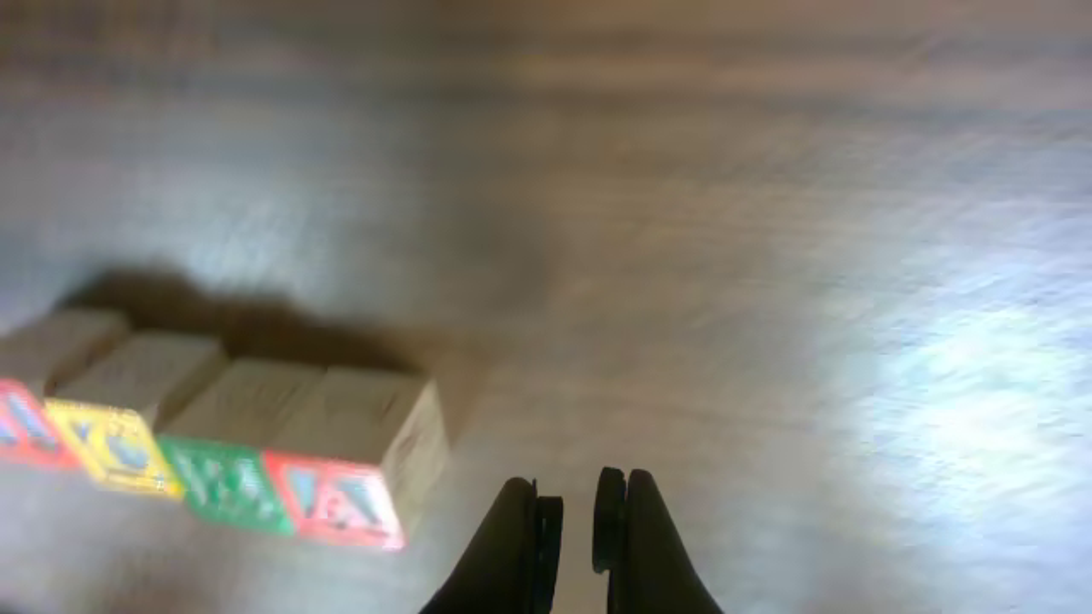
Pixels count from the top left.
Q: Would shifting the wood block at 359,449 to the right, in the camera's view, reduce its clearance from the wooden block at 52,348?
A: no
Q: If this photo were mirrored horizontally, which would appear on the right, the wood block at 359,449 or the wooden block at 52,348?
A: the wooden block
